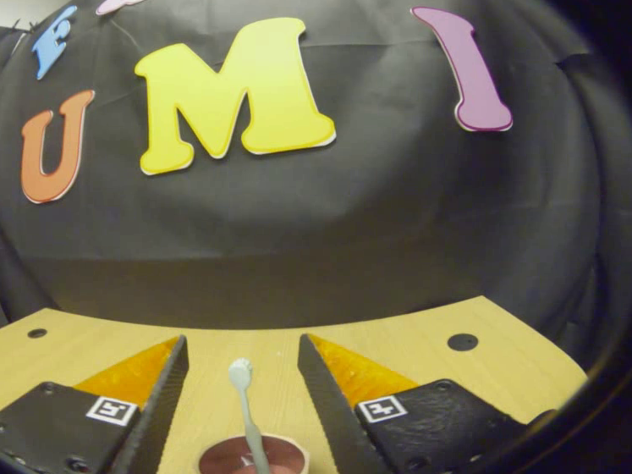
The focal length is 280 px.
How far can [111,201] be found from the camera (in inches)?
15.40

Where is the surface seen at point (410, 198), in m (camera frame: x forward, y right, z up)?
(0.414, 0.155, 0.066)

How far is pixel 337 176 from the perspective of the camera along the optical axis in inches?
16.07

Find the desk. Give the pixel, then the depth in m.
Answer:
(428, 359), 0.341 m

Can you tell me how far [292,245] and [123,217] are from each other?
314mm

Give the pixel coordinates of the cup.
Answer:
(252,469)

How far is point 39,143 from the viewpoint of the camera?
1.156 ft

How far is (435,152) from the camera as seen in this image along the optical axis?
39.3 centimetres

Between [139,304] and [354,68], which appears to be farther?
[139,304]

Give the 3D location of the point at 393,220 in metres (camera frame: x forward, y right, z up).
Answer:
(0.425, 0.127, 0.028)

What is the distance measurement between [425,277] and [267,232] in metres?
0.29

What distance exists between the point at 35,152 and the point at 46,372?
580 millimetres

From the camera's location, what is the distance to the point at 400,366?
0.34 metres

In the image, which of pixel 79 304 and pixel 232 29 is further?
pixel 79 304

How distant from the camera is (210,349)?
1.324 ft

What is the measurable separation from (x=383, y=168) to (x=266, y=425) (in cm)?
42.6

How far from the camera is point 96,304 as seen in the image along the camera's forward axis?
42.5 centimetres

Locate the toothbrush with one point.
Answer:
(247,410)

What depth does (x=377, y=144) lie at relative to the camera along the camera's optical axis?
39.5 cm
